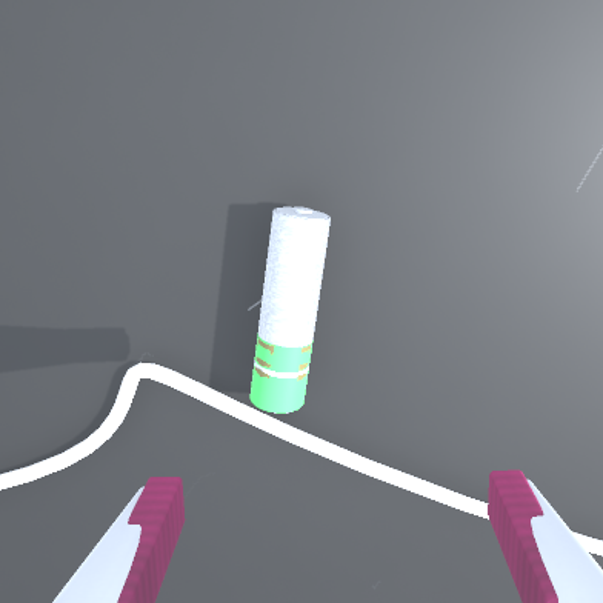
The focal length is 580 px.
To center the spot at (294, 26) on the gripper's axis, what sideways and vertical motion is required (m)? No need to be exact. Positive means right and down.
-0.01, -0.10
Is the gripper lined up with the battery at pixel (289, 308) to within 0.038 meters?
yes
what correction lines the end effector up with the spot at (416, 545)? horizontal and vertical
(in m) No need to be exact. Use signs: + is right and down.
+0.03, +0.09
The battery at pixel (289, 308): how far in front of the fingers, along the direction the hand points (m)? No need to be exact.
0.07
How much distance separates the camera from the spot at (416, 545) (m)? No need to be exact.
0.22
